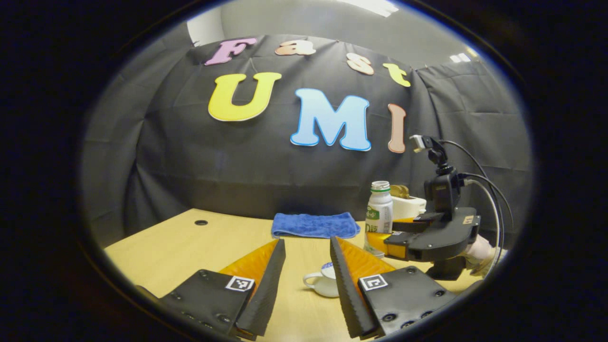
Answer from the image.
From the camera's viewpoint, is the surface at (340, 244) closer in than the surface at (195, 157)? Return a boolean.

true

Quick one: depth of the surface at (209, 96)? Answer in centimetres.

54.2 cm

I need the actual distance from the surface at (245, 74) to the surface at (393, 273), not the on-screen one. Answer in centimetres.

93.1 cm

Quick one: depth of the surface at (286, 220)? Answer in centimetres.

58.7 cm

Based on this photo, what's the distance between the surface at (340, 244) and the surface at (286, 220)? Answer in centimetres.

49.2 cm

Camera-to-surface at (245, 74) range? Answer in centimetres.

58.8 cm

